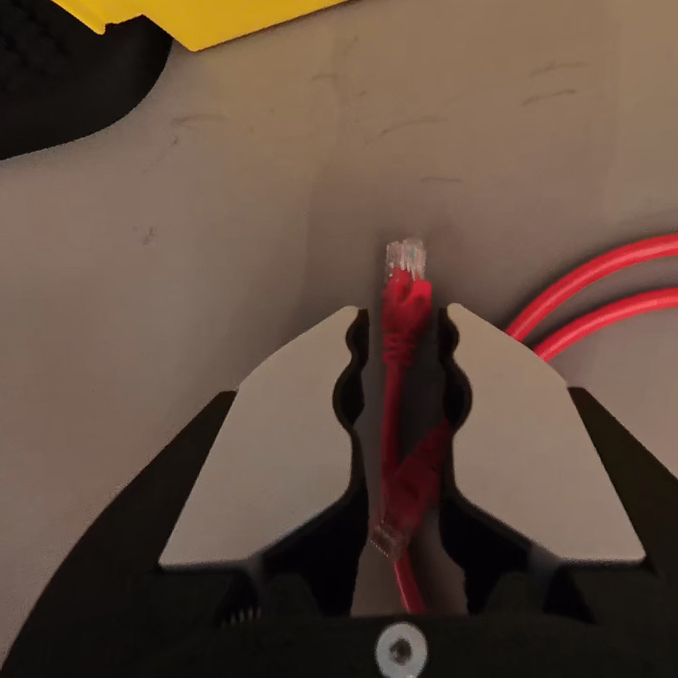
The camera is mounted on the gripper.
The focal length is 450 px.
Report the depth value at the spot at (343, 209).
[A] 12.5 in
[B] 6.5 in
[B]
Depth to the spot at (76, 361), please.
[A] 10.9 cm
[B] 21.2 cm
[B]
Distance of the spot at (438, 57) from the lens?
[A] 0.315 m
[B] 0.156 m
[B]
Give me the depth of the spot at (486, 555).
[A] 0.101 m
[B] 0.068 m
[B]
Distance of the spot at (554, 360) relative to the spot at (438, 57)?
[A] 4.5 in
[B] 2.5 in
[A]
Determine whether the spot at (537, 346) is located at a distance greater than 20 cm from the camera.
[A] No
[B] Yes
[A]
